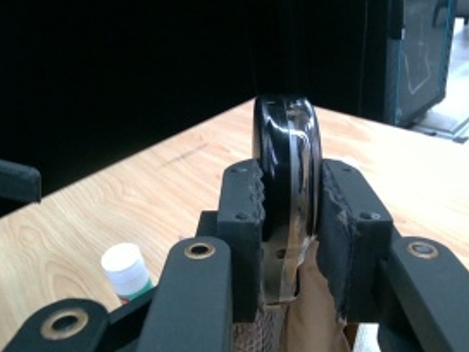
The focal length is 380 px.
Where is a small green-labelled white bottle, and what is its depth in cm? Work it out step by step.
Location: (123, 261)
Edge pixels: (109, 280), (144, 262)
Size in the image = sqrt((144 - 109)^2 + (280 - 262)^2) = 39 px
Actual size: about 2.5 cm
Distance from the camera = focal length * actual size / size in the image = 380 * 2.5 / 39 = 24.4 cm
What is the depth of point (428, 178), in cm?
44.4
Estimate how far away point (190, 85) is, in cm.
130.2
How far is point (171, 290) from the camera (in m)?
0.06
